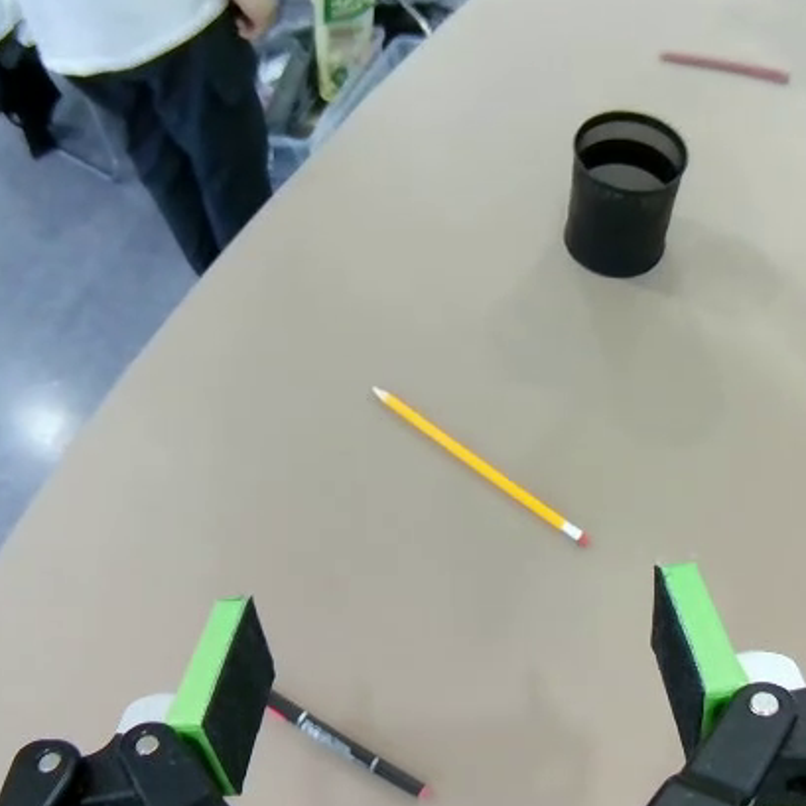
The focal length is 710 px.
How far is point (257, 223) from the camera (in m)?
0.59
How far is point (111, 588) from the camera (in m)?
0.46
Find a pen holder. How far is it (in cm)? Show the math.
Pixel: (627, 194)
Edges: (570, 189), (674, 200)
Apparent size = √((674 - 570)² + (200 - 189)²) = 105 px
True size ≈ 7.4 cm
Distance = focal length × true size / apparent size = 710 × 7.4 / 105 = 50.0 cm
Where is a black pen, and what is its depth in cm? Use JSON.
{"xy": [345, 745], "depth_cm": 39.3}
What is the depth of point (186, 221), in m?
1.32
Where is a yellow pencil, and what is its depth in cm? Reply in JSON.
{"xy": [479, 464], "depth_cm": 47.6}
